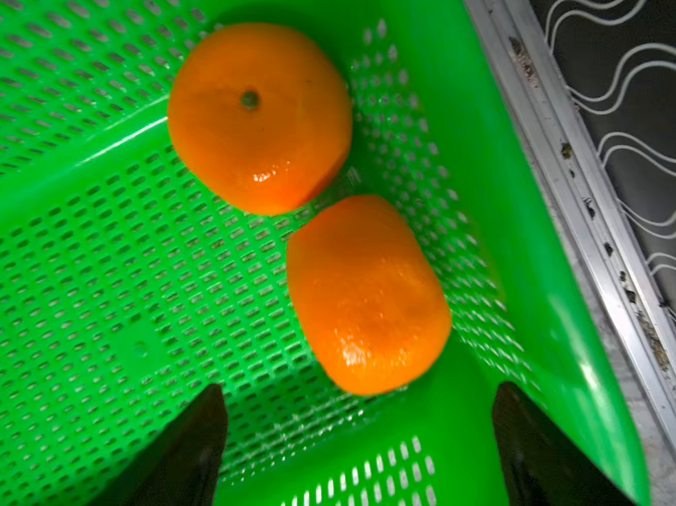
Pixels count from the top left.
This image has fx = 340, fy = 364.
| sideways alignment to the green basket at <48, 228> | 17 cm to the left. |
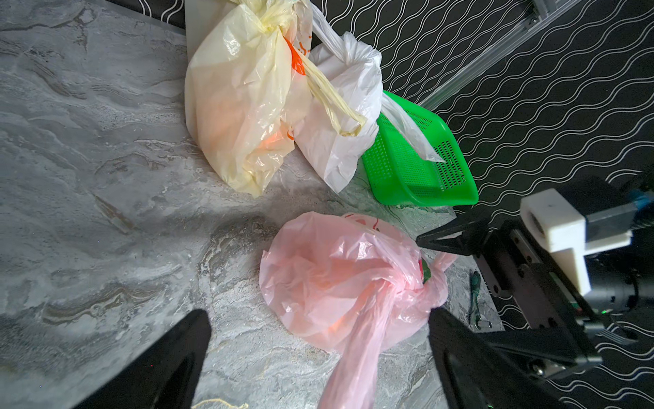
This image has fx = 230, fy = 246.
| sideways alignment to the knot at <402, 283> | 8 cm to the right. |
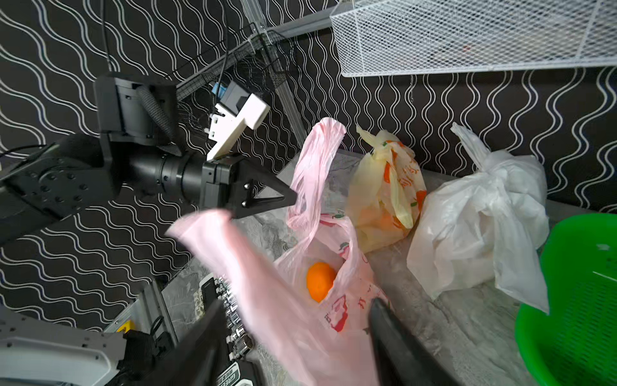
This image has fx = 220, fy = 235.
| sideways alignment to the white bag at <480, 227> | 28 cm to the right. |
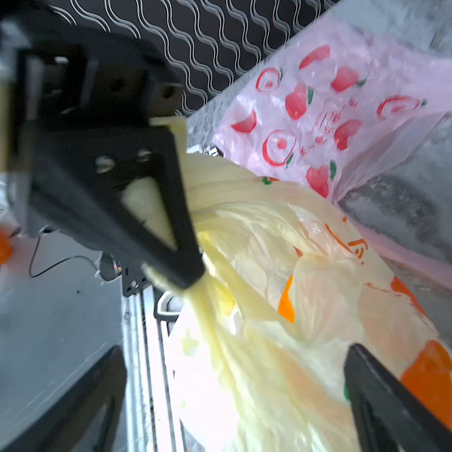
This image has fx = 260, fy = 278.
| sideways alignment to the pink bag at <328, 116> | 14 cm to the right. |
